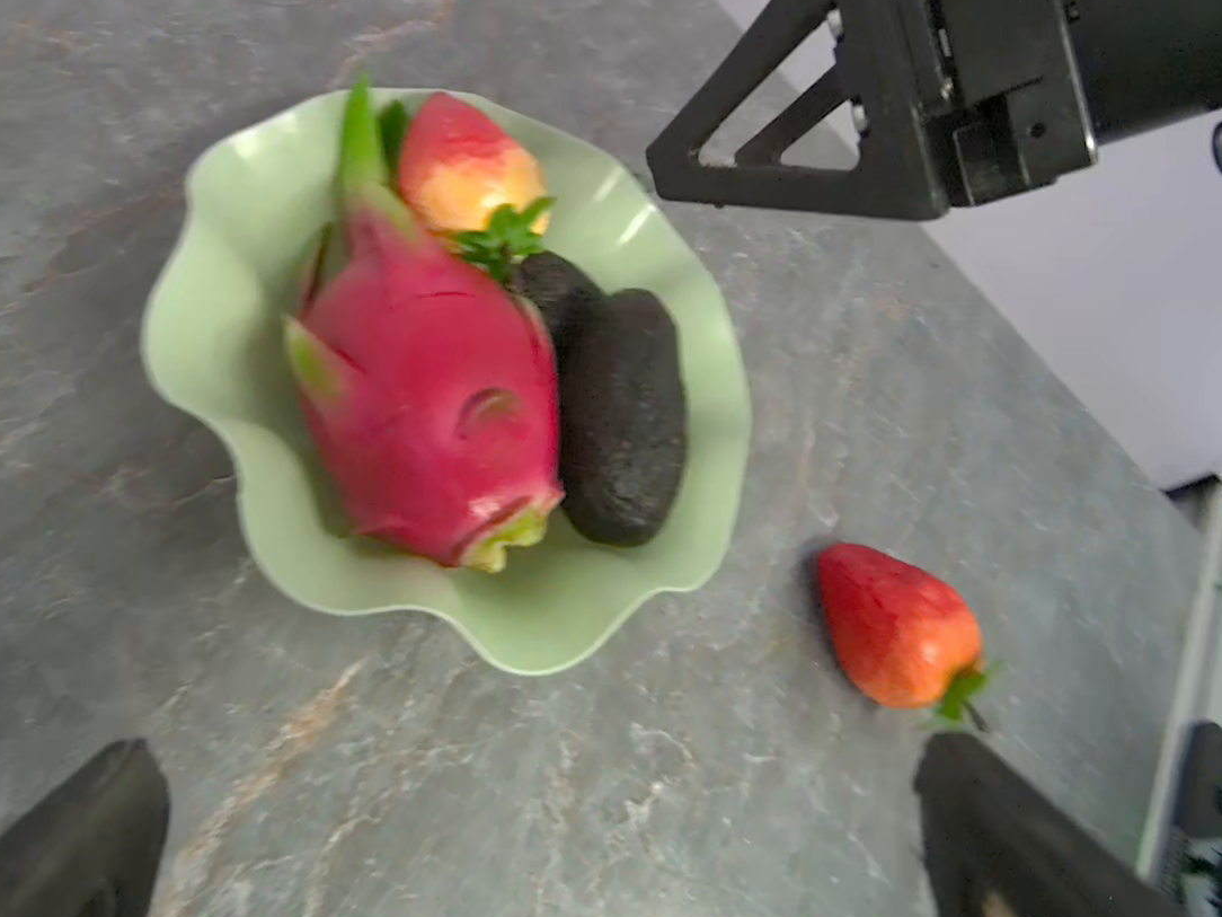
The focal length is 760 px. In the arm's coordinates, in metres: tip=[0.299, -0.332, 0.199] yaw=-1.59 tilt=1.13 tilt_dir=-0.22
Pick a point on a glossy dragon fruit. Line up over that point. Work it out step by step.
Glossy dragon fruit: at (417, 351)
Where the gripper would land: (285, 881)
Error right in the picture ~ 0.006 m
Error up in the picture ~ 0.123 m
Picture right, in the arm's axes = (cos(yaw), sin(yaw)) = (cos(-1.59), sin(-1.59)) = (-0.019, -1.000)
Picture up, in the arm's axes = (-sin(yaw), cos(yaw)) = (1.000, -0.019)
Move = error right * picture right + error up * picture up = 0.006 * (-0.019, -1.000) + 0.123 * (1.000, -0.019) = (0.123, -0.008) m
New position = tip + move = (0.299, -0.332) + (0.123, -0.008) = (0.422, -0.340) m
Length of the move = sqrt(0.123**2 + (-0.008)**2) = 0.123 m
Lined up before moving (within 0.02 m)? 0.123 >= 0.02, so no
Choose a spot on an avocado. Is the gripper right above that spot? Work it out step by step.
Avocado: at (620, 384)
Where the gripper would land: (285, 881)
Error right in the picture ~ 0.082 m
Error up in the picture ~ 0.137 m
Picture right, in the arm's axes = (cos(yaw), sin(yaw)) = (cos(-1.59), sin(-1.59)) = (-0.019, -1.000)
Picture up, in the arm's axes = (-sin(yaw), cos(yaw)) = (1.000, -0.019)
Move = error right * picture right + error up * picture up = 0.082 * (-0.019, -1.000) + 0.137 * (1.000, -0.019) = (0.135, -0.085) m
New position = tip + move = (0.299, -0.332) + (0.135, -0.085) = (0.434, -0.417) m
Length of the move = sqrt(0.135**2 + (-0.085)**2) = 0.160 m
Lined up (within 0.02 m)? 0.160 >= 0.02, so no
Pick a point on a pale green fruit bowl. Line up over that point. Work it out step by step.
Pale green fruit bowl: at (538, 614)
Where the gripper would land: (285, 881)
Error right in the picture ~ 0.064 m
Error up in the picture ~ 0.067 m
Picture right, in the arm's axes = (cos(yaw), sin(yaw)) = (cos(-1.59), sin(-1.59)) = (-0.019, -1.000)
Picture up, in the arm's axes = (-sin(yaw), cos(yaw)) = (1.000, -0.019)
Move = error right * picture right + error up * picture up = 0.064 * (-0.019, -1.000) + 0.067 * (1.000, -0.019) = (0.066, -0.065) m
New position = tip + move = (0.299, -0.332) + (0.066, -0.065) = (0.365, -0.397) m
Length of the move = sqrt(0.066**2 + (-0.065)**2) = 0.093 m
Lined up before moving (within 0.02 m)? 0.093 >= 0.02, so no
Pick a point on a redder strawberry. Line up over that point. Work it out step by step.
Redder strawberry: at (906, 637)
Where the gripper would land: (285, 881)
Error right in the picture ~ 0.232 m
Error up in the picture ~ 0.077 m
Picture right, in the arm's axes = (cos(yaw), sin(yaw)) = (cos(-1.59), sin(-1.59)) = (-0.019, -1.000)
Picture up, in the arm's axes = (-sin(yaw), cos(yaw)) = (1.000, -0.019)
Move = error right * picture right + error up * picture up = 0.232 * (-0.019, -1.000) + 0.077 * (1.000, -0.019) = (0.073, -0.233) m
New position = tip + move = (0.299, -0.332) + (0.073, -0.233) = (0.372, -0.565) m
Length of the move = sqrt(0.073**2 + (-0.233)**2) = 0.244 m
Lined up before moving (within 0.02 m)? 0.244 >= 0.02, so no
